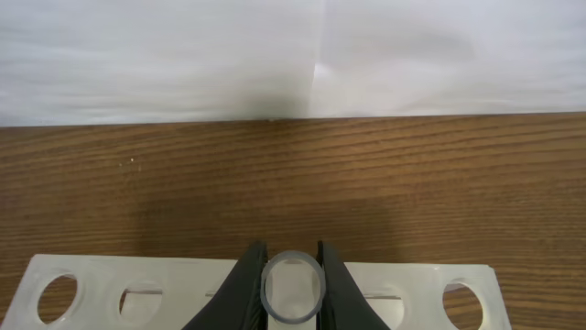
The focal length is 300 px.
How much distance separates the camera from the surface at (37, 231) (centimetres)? Estimated at 21.6 centimetres.
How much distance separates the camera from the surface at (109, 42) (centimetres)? 19.6 centimetres, roughly.
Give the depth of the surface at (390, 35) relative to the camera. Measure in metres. Looks like 0.200 metres.
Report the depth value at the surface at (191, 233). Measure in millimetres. Estimated at 216 millimetres.
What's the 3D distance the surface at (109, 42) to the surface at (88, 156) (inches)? Looks like 4.1 inches.
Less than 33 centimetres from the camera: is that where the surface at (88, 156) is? Yes.
